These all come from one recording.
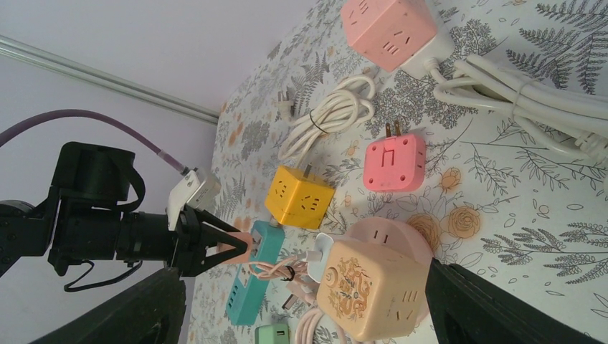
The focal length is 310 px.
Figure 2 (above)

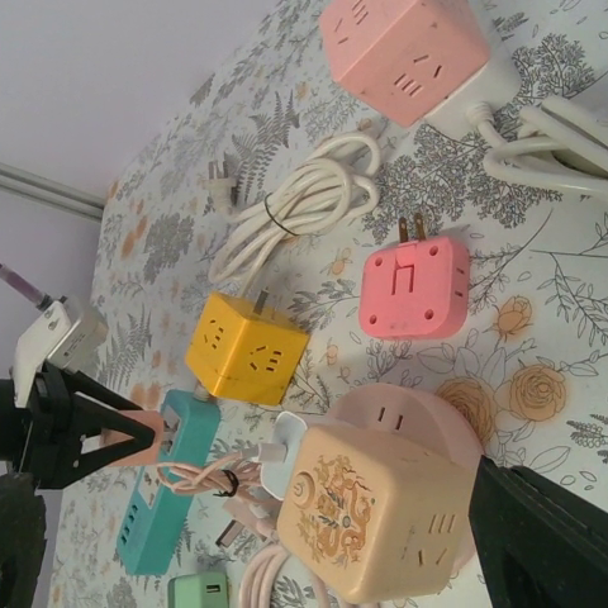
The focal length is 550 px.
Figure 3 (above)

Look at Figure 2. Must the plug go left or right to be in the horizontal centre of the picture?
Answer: left
